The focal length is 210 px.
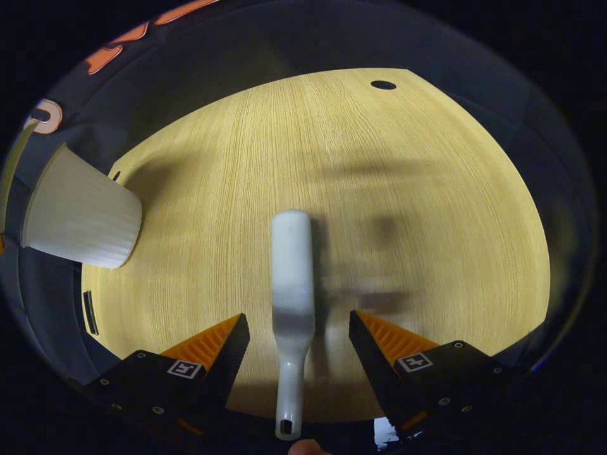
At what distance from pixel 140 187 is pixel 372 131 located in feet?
1.821

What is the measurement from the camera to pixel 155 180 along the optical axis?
378 mm

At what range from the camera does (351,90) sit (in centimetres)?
34.7

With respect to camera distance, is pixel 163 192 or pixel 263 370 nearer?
pixel 263 370

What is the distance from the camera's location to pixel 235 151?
1.100 ft

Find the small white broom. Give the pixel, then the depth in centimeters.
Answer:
(293, 271), 18.3 centimeters

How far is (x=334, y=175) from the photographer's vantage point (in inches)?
10.58

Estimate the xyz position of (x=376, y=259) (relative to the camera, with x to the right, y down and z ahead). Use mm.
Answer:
(84, 41, 217)

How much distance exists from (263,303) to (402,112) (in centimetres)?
43.6

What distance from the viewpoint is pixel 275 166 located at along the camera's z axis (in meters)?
0.297

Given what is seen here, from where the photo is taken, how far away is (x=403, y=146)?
0.870ft

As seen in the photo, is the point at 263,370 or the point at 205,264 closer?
the point at 263,370

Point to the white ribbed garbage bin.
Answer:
(80, 217)

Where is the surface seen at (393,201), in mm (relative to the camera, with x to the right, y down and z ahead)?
(115, -37, 238)

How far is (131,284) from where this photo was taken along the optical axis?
0.944ft

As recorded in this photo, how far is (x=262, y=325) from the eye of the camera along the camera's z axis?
0.708 ft

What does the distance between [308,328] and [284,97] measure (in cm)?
50.4

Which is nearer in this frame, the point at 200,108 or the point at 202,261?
the point at 202,261

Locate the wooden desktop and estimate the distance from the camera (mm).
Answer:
(422, 190), 235 mm

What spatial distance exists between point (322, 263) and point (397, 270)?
0.088 metres
